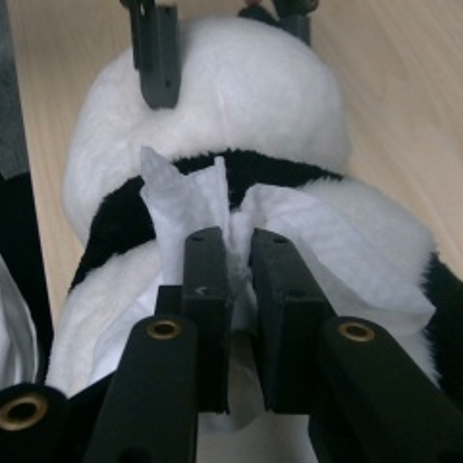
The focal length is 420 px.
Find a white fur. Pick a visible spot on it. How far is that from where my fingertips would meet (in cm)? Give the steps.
Where the fingertips would meet: at (225, 255), depth ≈ 11.2 cm
White fur: at (259, 97), depth ≈ 16.9 cm
Forward = object depth - fingertip depth = 16.9 - 11.2 = 5.7 cm
Right of the fingertips ≈ 1.8 cm
Down from the fingertips ≈ -6.0 cm
Straight-line distance = √(forward² + right² + down²) = √(5.7² + 1.8² + (-6.0)²) = 8.5 cm
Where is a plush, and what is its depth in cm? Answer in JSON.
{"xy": [247, 139], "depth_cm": 16.8}
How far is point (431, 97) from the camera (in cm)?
26.4
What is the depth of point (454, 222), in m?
0.232
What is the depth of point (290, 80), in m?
0.172
